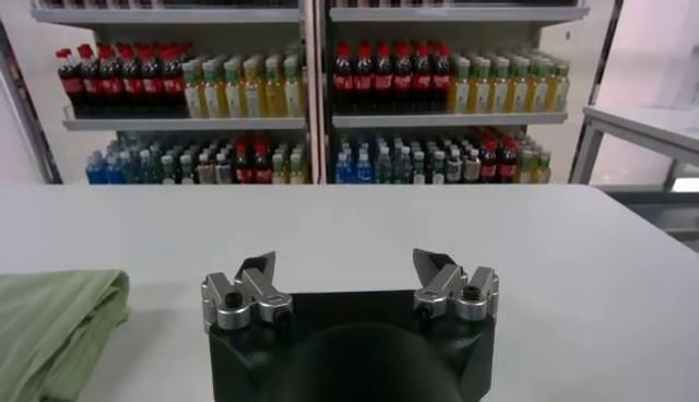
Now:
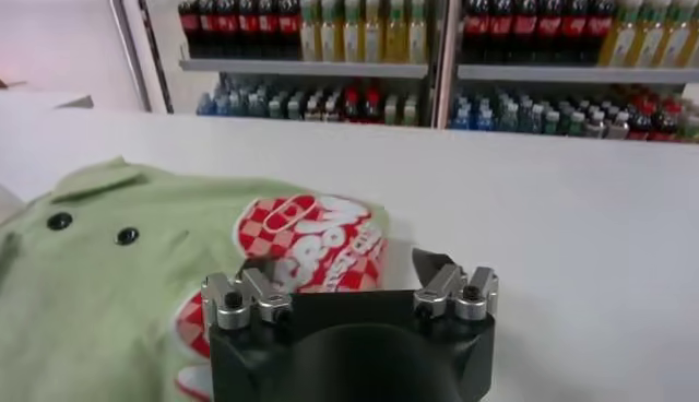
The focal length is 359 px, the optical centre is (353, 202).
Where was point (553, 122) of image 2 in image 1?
[420, 161]
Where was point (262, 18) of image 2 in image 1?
[146, 80]
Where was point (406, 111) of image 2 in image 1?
[293, 159]
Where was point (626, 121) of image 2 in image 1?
[477, 156]
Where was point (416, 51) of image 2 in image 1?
[294, 106]
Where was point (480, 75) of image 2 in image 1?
[353, 124]
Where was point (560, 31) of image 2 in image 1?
[412, 86]
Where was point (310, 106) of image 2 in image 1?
[202, 159]
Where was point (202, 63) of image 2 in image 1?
[89, 123]
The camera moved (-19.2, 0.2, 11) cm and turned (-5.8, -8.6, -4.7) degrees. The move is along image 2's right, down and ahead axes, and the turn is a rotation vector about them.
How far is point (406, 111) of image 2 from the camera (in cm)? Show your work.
Match in image 1: (293, 159)
Lens distortion: small
Corrected for the turn = (293, 159) rotated by (5.8, 8.6, 4.7) degrees = (352, 120)
Parallax in x = 352 - 406 = -54 px
Pixels from centre = 352 - 353 = -1 px
Depth = (focal length · move right - pixels from centre · move ahead) / parallax = (359 · (-19.2) - (-1) · 11) / (-54) = (-6892.8 - (-11)) / (-54) = -6881.8 / (-54) = 127.4 cm
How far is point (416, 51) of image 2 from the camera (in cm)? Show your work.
Match in image 1: (294, 106)
Lens distortion: small
Corrected for the turn = (294, 106) rotated by (5.8, 8.6, 4.7) degrees = (357, 65)
Parallax in x = 357 - 416 = -59 px
Pixels from centre = 357 - 353 = 4 px
Depth = (focal length · move right - pixels from centre · move ahead) / parallax = (359 · (-19.2) - 4 · 11) / (-59) = (-6892.8 - 44) / (-59) = -6936.8 / (-59) = 117.6 cm
